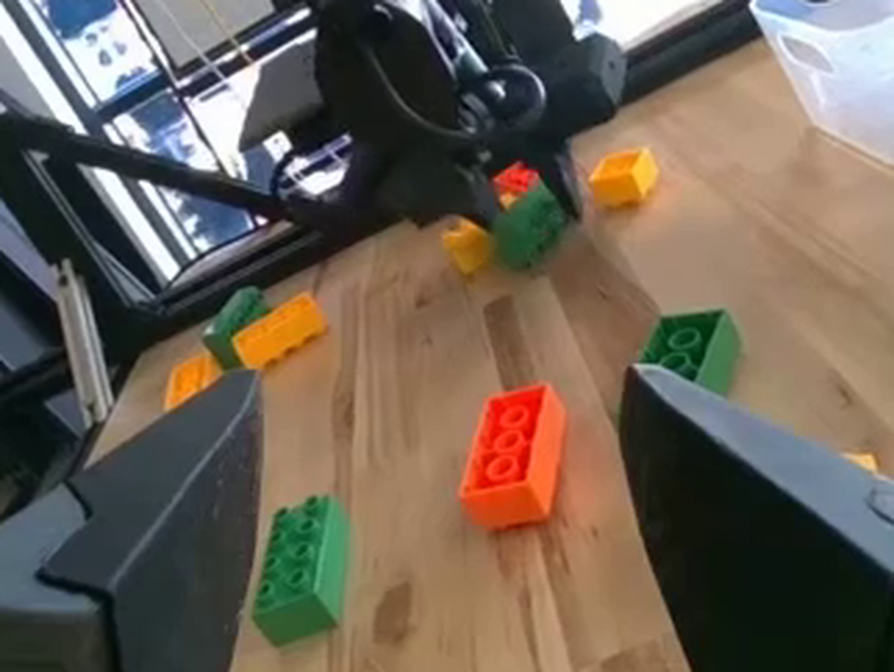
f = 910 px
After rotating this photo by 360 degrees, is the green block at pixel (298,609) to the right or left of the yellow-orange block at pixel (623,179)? left
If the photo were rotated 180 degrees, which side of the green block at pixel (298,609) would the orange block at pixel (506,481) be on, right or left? left
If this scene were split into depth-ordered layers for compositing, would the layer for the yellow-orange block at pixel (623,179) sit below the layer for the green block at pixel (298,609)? yes
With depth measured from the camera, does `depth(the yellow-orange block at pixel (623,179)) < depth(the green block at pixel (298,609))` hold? no
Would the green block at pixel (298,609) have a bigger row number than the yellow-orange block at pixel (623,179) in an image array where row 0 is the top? yes
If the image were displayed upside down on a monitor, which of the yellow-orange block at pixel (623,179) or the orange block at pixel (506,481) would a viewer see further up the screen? the orange block
